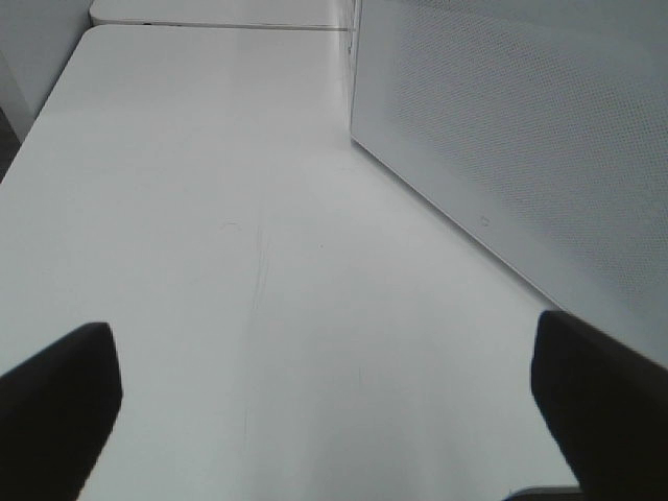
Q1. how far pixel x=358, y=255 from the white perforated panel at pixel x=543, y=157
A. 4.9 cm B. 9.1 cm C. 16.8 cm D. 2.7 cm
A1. C

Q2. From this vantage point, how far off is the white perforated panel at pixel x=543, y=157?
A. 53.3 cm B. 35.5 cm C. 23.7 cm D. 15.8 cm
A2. B

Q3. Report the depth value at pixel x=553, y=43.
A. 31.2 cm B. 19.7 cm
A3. A

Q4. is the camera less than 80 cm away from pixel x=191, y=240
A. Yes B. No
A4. A

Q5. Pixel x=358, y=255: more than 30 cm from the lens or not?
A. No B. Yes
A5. B

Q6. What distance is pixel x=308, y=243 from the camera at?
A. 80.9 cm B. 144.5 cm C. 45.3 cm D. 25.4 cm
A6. C

